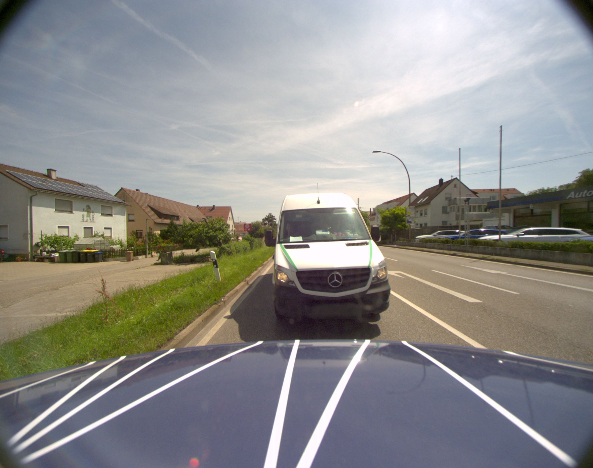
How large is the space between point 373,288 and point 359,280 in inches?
10.6

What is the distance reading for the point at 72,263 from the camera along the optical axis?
18.5 m

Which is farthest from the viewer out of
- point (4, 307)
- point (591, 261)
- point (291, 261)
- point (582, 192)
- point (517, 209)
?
point (517, 209)

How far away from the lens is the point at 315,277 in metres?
3.00

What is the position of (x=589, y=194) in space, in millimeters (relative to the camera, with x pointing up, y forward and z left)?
(2901, 14444, -20237)

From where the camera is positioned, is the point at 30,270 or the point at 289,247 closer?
the point at 289,247

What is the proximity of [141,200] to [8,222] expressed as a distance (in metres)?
18.7

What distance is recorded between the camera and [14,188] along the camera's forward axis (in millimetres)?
18921

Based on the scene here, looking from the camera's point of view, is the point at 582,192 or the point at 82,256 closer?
the point at 582,192

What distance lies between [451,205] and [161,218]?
53920 millimetres

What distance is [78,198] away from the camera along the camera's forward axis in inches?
888

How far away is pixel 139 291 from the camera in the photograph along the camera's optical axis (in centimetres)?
708

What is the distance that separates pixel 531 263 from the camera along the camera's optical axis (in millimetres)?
9098

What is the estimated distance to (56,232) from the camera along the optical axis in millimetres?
21011

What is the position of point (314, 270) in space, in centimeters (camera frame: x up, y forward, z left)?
(-51, 312, -25)

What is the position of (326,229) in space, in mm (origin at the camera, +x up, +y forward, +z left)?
(185, 5315, -733)

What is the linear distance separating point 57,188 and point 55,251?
7263mm

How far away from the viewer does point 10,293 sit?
9024 millimetres

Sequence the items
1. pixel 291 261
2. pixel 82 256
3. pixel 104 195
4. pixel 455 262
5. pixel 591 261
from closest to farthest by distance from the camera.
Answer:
pixel 291 261 < pixel 591 261 < pixel 455 262 < pixel 82 256 < pixel 104 195

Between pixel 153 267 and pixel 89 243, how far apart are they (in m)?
11.4

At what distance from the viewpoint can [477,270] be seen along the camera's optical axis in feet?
27.8

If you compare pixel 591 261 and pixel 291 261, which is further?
pixel 591 261

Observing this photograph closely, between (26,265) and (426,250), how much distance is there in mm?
33408
